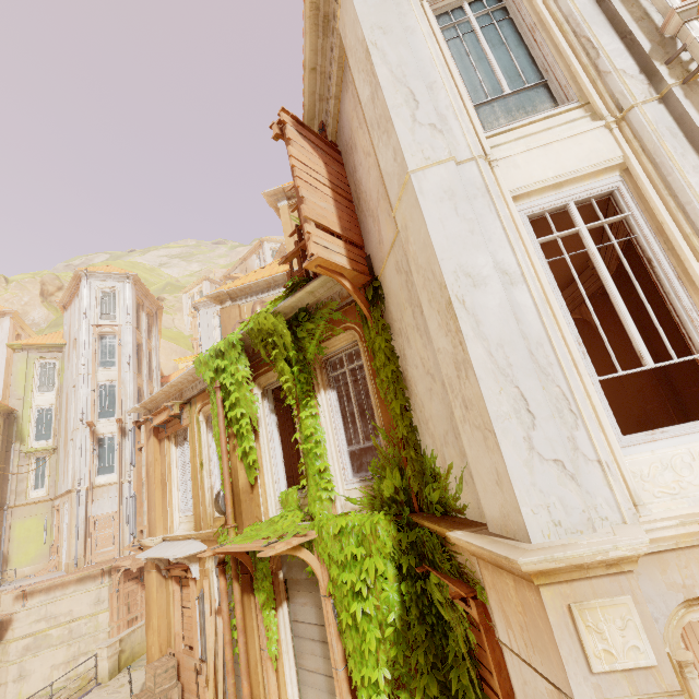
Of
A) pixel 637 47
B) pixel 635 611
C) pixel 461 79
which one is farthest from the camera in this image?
pixel 461 79

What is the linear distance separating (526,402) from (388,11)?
5442 millimetres

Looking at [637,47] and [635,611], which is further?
[637,47]

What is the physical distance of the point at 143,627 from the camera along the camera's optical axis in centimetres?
1488

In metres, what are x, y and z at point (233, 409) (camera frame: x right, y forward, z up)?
(-2.89, 8.69, -1.48)

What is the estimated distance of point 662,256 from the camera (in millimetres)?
3541

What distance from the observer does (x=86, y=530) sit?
2197 cm

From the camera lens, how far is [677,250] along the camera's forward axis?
3.43 m

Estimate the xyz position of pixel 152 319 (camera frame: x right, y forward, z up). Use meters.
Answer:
(-18.53, 32.84, 2.82)

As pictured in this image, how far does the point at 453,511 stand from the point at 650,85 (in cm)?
534

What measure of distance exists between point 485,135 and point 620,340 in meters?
5.57

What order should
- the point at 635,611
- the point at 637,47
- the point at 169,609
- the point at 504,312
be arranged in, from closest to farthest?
the point at 635,611 < the point at 504,312 < the point at 637,47 < the point at 169,609

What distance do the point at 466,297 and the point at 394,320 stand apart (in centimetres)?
230

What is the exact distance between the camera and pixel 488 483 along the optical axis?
332cm

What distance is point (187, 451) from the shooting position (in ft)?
38.0

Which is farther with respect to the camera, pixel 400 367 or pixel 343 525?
pixel 343 525

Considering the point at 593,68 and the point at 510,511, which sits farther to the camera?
the point at 593,68

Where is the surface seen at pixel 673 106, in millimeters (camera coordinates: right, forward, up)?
(3348, 3613, 2512)

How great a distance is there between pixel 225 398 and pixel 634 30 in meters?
9.35

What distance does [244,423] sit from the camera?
833 centimetres

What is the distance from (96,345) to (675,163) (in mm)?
31656

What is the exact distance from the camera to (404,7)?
4.86m

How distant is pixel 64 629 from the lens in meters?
18.5
